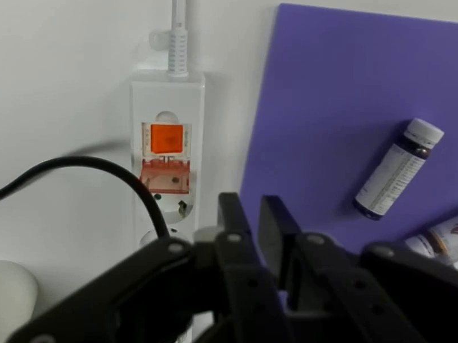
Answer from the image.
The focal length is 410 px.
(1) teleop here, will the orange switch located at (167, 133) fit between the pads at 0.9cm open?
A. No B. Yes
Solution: A
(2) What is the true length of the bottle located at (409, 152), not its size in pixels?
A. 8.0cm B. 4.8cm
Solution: A
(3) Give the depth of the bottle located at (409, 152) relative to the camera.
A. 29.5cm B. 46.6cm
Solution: A
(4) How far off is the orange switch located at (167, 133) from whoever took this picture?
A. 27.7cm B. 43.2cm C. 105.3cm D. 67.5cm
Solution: A
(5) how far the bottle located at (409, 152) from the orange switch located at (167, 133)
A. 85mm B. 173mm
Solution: B
